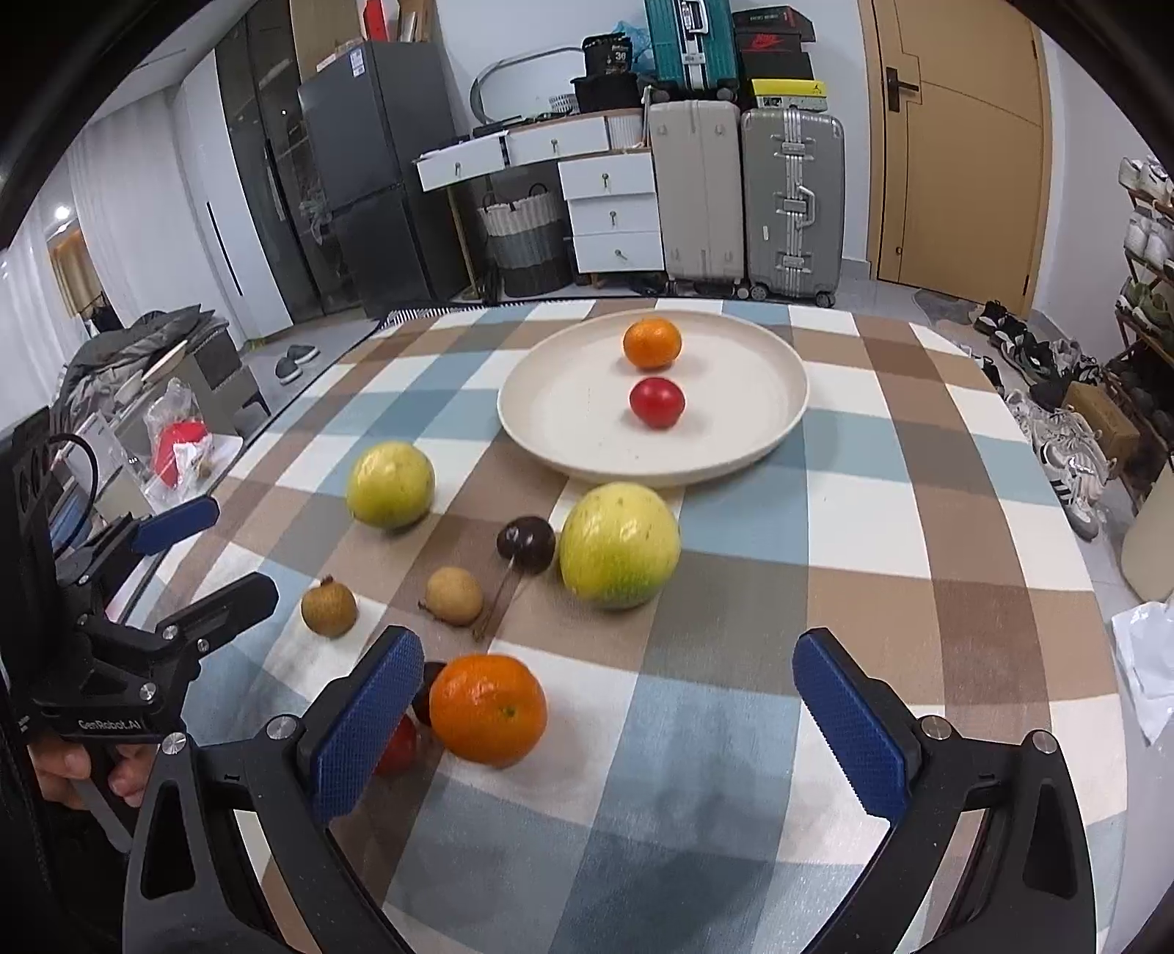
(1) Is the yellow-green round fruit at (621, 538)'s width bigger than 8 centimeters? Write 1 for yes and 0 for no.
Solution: 0
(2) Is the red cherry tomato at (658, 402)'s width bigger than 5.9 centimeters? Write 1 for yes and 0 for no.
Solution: 0
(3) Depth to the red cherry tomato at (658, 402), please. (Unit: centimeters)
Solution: 25.3 centimeters, roughly.
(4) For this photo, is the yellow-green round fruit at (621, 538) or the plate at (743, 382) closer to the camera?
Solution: The yellow-green round fruit sits closer.
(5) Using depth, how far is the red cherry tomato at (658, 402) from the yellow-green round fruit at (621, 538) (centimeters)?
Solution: It comes to 11.7 centimeters.
